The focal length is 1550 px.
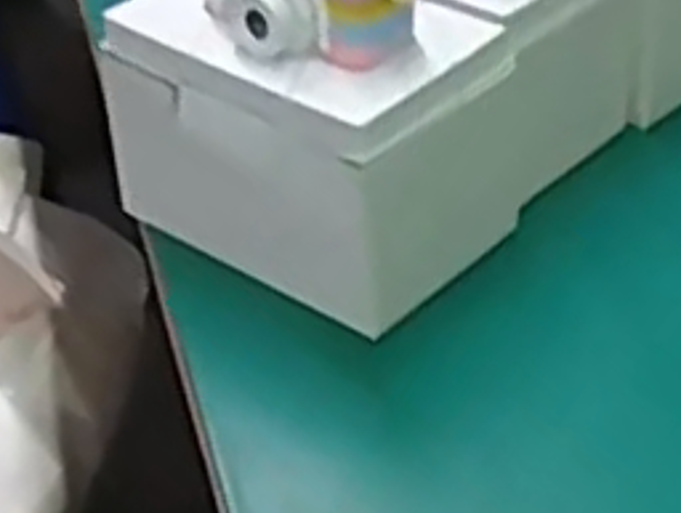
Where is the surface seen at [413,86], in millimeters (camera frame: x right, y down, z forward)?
(27, -62, 562)

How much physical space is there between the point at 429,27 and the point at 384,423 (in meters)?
0.150

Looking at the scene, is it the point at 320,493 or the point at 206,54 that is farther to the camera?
the point at 206,54

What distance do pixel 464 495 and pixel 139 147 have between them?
20.4 centimetres

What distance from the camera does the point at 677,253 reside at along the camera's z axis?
611 mm

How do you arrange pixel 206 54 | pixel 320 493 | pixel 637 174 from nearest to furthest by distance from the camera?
pixel 320 493
pixel 206 54
pixel 637 174

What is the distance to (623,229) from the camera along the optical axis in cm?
63.0

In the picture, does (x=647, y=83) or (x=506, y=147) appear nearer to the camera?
(x=506, y=147)

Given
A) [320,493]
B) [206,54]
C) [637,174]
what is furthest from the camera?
[637,174]

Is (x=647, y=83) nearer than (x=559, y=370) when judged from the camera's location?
No

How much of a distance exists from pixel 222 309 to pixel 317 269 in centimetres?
4.0

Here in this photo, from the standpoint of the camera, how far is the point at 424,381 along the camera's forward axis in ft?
1.878

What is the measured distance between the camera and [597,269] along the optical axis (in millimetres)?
612

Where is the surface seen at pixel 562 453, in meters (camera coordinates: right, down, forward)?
(0.078, 0.069, 0.543)

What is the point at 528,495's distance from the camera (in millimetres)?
528

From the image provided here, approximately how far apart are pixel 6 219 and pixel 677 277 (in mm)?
865

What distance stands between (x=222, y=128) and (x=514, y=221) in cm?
13.1

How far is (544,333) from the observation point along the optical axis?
1.924ft

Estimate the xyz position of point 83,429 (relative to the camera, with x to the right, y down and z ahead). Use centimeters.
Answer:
(-20.4, 13.7, 126.1)

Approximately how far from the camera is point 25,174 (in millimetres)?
1391

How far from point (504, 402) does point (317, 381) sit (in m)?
0.068

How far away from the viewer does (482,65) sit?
1.920 ft

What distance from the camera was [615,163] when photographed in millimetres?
677
